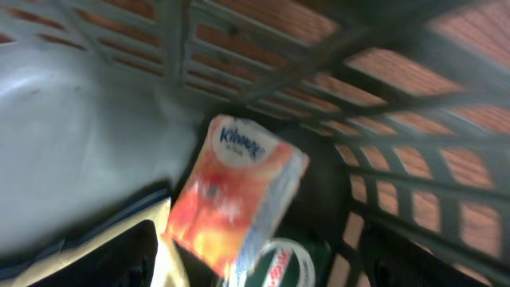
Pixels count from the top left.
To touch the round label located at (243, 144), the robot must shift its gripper 0.6 cm left, 1.3 cm up and 4.9 cm forward.
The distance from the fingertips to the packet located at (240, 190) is 3.7 cm.
